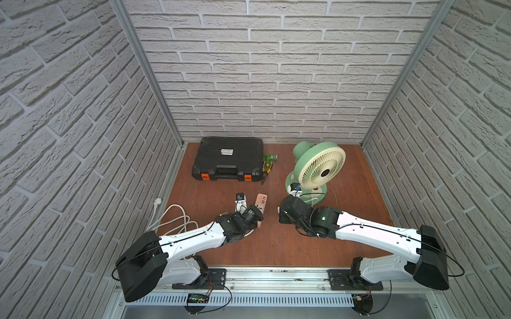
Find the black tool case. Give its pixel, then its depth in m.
(215, 158), 1.053 m
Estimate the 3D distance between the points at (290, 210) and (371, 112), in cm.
86.0
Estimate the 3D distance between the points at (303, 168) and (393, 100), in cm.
66.0
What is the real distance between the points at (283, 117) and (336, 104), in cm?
29.3
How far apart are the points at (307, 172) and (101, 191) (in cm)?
74.0
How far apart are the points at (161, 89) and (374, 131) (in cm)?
120.3
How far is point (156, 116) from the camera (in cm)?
100.4
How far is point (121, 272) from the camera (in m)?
0.433
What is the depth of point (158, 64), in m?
0.892
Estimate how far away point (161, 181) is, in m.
1.061
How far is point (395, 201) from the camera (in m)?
0.980
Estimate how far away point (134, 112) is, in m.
0.814
